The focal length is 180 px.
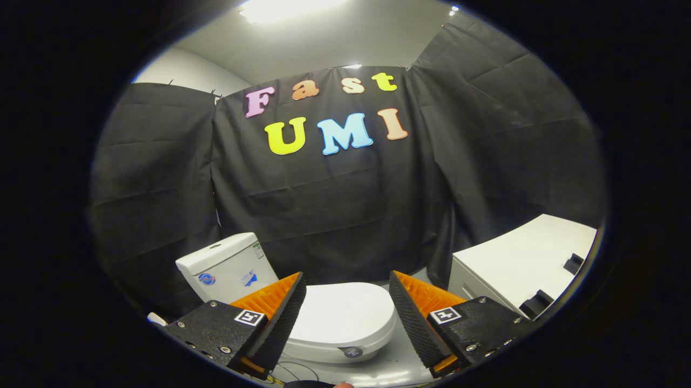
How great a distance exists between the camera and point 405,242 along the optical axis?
1.194 m

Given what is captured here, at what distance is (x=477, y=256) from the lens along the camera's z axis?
32.4 centimetres

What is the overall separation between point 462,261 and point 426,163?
3.252 feet

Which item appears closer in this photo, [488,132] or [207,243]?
[488,132]

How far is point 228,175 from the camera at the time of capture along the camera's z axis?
1.087 m

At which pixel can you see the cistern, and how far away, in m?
[223,267], 0.402 m

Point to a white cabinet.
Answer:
(526, 256)

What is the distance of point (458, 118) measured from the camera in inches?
34.06

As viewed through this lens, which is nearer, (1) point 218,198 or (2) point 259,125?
(1) point 218,198

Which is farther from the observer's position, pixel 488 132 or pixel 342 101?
pixel 342 101

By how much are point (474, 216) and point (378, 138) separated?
889mm

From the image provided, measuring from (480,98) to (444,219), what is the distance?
96.6 cm

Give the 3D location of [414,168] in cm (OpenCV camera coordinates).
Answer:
(45.9, -27.1, 119.3)

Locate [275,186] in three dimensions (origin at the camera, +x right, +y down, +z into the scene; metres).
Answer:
(-0.529, -0.121, 1.160)

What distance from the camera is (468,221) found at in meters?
0.883

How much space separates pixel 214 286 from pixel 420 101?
1.737 meters

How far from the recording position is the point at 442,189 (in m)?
1.120

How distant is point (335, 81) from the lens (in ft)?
3.980

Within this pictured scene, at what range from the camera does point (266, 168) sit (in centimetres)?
115.9

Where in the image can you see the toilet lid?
(343, 315)

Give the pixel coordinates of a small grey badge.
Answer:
[352,352]
